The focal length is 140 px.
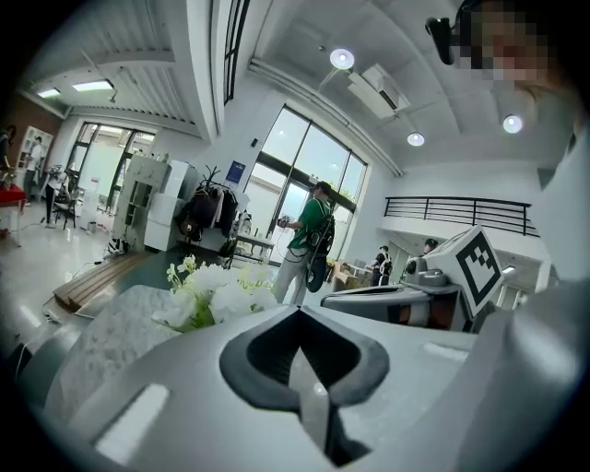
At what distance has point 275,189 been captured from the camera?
3.558m

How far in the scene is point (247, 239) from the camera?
2414 millimetres

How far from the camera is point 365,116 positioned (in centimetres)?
366.3

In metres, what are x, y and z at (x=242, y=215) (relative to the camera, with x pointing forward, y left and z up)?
(2.868, 1.180, 0.490)

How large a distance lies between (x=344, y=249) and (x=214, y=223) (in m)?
3.960

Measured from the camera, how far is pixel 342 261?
4.377 metres

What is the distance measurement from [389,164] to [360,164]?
1148mm

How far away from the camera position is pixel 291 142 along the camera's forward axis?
3.455m

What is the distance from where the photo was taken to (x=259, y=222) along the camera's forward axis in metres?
3.524

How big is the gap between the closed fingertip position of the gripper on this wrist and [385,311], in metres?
0.073

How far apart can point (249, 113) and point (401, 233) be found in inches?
247.48

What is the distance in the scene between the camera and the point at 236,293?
120mm

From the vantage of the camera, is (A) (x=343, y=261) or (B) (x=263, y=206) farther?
(A) (x=343, y=261)

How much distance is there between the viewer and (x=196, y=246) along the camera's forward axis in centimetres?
272.6

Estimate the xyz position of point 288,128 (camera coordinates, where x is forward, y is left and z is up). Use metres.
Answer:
(3.335, 0.267, 3.097)

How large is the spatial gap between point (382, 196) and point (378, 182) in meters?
0.598

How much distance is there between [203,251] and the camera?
8.945ft

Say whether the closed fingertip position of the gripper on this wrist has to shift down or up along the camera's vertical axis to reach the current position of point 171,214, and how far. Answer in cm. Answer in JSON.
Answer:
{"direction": "up", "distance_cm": 47.5}

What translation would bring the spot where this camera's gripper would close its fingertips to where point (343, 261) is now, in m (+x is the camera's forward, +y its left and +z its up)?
(4.261, -1.486, -0.715)

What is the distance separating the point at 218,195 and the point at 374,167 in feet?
17.191

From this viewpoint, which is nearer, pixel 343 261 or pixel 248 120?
pixel 248 120

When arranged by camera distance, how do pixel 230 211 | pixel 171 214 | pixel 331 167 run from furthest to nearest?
pixel 331 167 → pixel 230 211 → pixel 171 214

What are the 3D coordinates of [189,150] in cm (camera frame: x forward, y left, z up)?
(232.9, 240.2, 194.2)

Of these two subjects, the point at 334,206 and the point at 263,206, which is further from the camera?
the point at 334,206

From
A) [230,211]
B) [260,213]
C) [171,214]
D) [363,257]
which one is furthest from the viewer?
[363,257]

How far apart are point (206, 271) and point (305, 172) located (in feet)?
13.567

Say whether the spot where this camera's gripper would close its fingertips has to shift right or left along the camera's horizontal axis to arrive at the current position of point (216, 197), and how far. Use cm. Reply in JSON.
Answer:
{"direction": "left", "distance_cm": 158.4}
